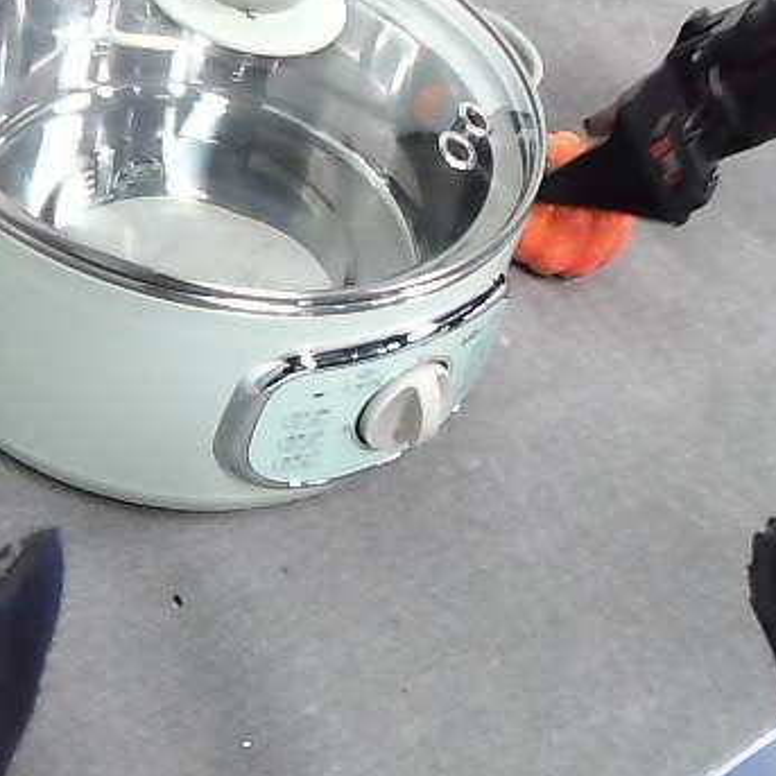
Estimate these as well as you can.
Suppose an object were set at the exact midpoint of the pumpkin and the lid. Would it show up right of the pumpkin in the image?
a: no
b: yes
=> a: no
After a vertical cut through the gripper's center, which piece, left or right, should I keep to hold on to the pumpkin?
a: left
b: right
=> b: right
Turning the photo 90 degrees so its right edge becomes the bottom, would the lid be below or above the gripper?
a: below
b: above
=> b: above
